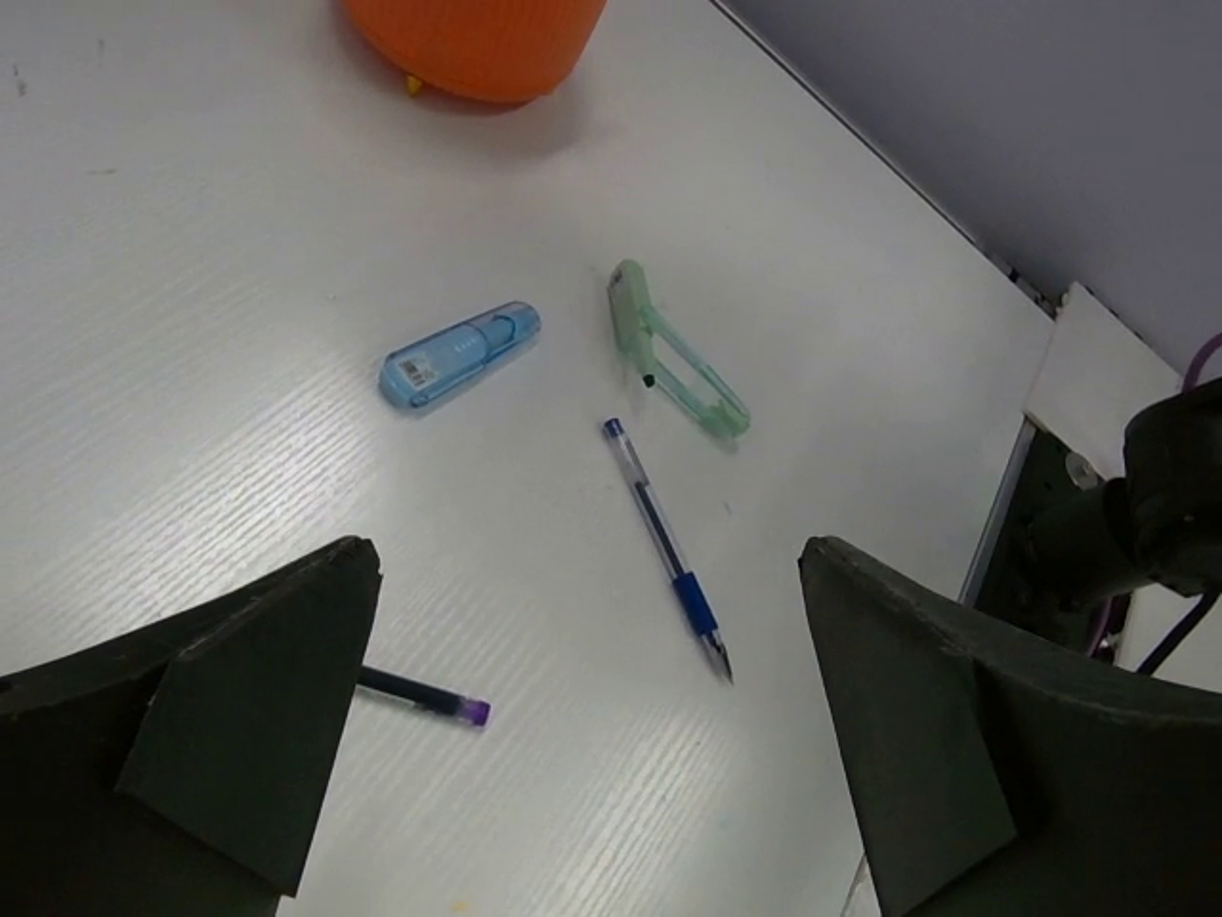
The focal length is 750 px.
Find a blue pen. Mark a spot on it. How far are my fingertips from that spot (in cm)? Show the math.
Where the fingertips would meet: at (586, 550), depth ≈ 14.9 cm
Blue pen: at (684, 583), depth ≈ 34.9 cm
Forward = object depth - fingertip depth = 34.9 - 14.9 = 20.0 cm
Right of the fingertips ≈ 3.8 cm
Down from the fingertips ≈ 3.7 cm
Distance = √(forward² + right² + down²) = √(20.0² + 3.8² + 3.7²) = 20.7 cm
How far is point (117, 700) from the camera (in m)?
0.073
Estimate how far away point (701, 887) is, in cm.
30.1
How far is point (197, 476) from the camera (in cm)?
28.5
